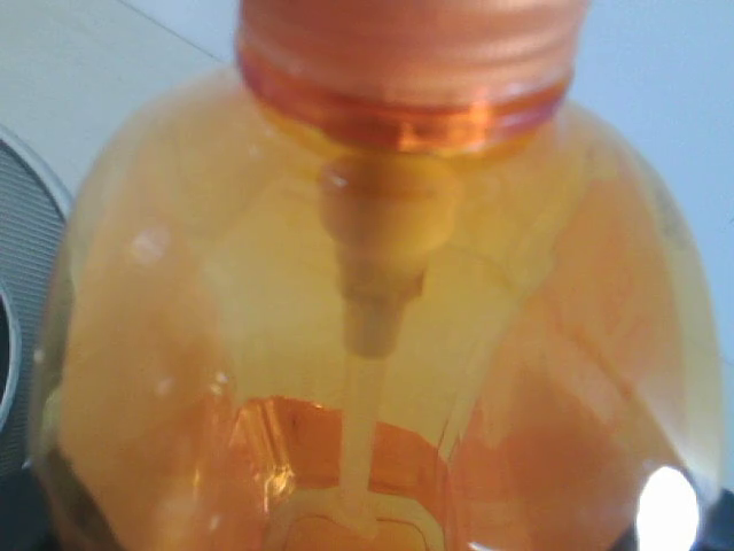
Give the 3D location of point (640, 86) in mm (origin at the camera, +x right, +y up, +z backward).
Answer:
(170, 102, -352)

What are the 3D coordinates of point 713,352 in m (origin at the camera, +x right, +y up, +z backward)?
(0.265, -0.077, -0.434)

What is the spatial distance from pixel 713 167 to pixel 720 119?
0.107ft

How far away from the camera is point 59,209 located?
0.221 meters

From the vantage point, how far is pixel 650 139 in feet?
1.211

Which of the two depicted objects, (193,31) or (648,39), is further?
(193,31)

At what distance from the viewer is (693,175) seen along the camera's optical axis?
37.4cm

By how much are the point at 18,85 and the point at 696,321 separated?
48.9 centimetres

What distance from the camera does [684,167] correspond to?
373 mm

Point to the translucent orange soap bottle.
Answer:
(379, 288)

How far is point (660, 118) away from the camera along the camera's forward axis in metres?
0.359

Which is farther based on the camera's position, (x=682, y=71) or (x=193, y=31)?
(x=193, y=31)

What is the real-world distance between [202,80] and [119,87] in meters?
0.063

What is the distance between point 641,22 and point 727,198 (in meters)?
0.133

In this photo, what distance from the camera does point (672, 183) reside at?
15.03 inches

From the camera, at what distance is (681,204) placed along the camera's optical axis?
389mm

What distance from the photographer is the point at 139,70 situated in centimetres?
39.8
